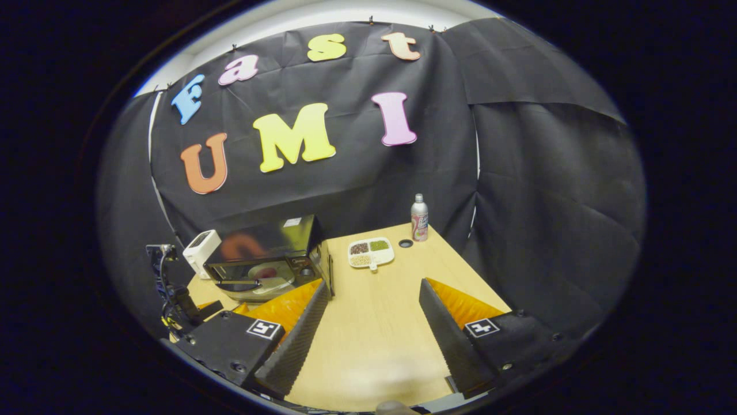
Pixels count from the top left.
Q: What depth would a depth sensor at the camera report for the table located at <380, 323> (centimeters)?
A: 36.0 centimetres
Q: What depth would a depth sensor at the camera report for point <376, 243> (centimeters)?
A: 68.0 centimetres
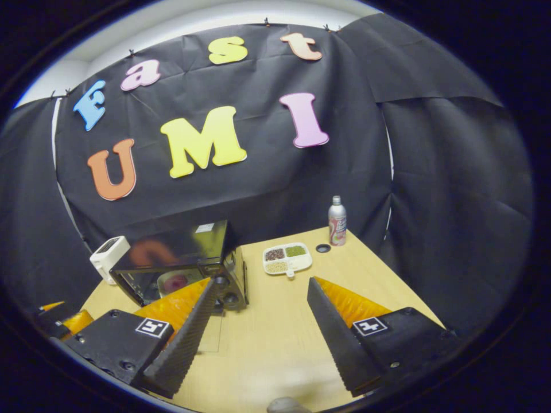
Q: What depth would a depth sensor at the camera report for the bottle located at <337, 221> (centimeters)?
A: 60.0 centimetres
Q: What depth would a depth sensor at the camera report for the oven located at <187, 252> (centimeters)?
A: 37.8 centimetres
